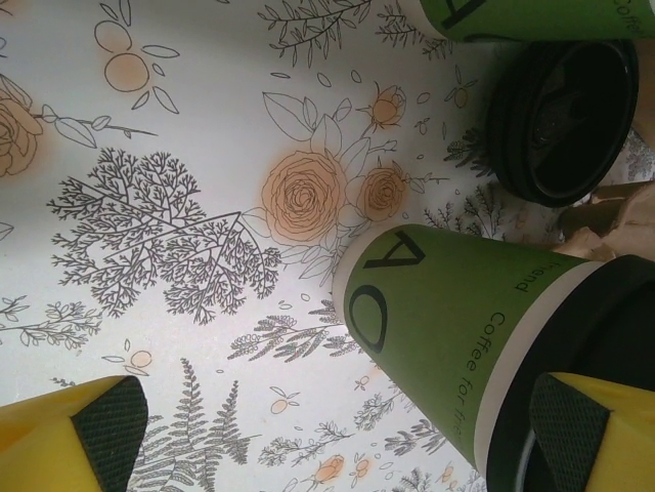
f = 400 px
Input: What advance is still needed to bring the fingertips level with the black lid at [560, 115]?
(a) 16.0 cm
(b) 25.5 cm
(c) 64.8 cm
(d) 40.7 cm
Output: (a)
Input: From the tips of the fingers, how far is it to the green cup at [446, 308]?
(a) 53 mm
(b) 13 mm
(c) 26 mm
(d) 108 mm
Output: (a)
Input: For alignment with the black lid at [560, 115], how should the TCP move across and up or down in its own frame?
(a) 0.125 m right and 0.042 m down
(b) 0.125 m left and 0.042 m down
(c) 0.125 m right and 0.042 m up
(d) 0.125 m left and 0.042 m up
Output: (c)
